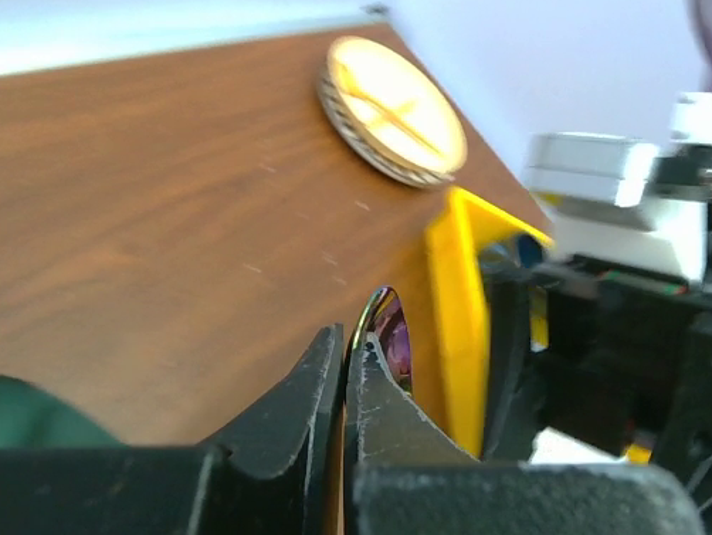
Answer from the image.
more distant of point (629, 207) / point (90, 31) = point (90, 31)
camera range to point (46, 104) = 0.415 meters
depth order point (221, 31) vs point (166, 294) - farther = point (221, 31)
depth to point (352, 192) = 0.582 meters
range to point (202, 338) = 0.397 meters
